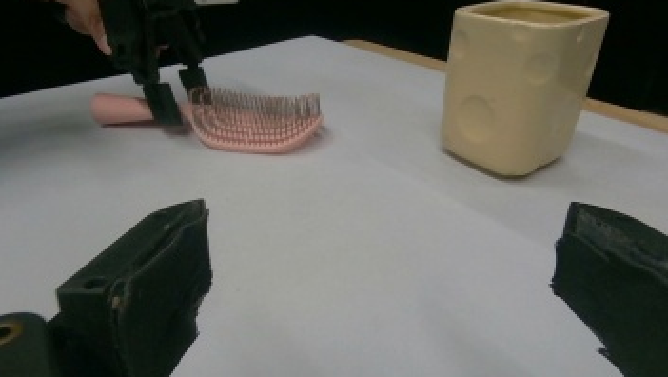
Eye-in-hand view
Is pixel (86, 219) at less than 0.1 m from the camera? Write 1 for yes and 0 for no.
0
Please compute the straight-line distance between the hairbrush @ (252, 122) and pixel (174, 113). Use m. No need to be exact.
About 0.07 m
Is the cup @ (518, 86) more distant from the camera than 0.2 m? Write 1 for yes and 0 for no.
1
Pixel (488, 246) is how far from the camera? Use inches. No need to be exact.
About 10 in
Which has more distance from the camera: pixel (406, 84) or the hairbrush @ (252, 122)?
Pixel (406, 84)
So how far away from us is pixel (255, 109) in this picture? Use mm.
About 389 mm
